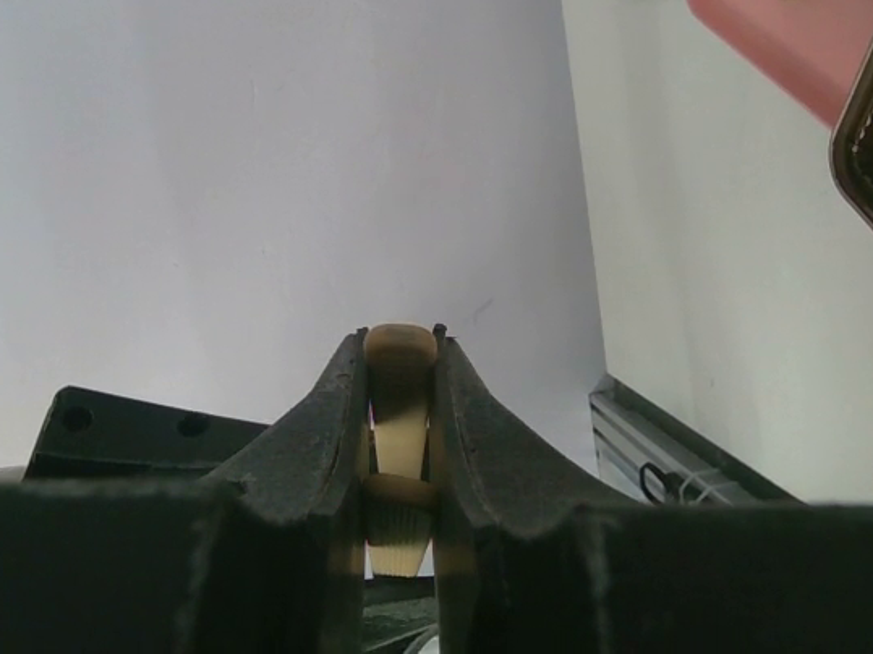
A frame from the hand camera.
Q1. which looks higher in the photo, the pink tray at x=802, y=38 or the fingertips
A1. the pink tray at x=802, y=38

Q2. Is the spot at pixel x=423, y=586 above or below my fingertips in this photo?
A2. below

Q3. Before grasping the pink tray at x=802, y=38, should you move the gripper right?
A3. yes

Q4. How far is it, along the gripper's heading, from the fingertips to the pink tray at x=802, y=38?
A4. about 0.235 meters

